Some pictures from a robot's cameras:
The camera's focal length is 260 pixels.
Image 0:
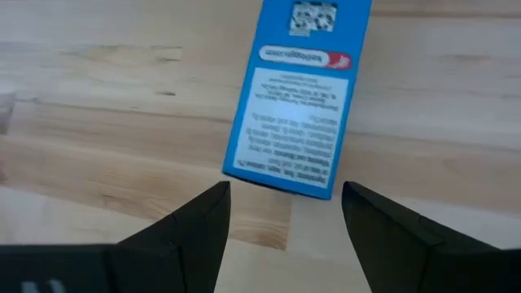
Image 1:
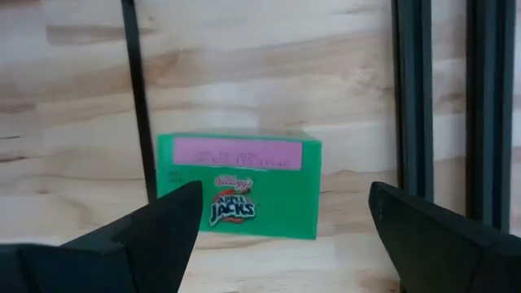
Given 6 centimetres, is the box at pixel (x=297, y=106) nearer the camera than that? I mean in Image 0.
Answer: nope
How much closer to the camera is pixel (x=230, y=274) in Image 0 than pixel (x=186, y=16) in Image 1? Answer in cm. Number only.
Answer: 5.3
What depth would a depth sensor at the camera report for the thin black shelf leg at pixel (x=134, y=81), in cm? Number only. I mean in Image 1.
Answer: 23.8
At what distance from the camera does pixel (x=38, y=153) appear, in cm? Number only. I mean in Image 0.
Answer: 22.8
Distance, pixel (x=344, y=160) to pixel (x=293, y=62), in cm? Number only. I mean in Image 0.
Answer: 8.5
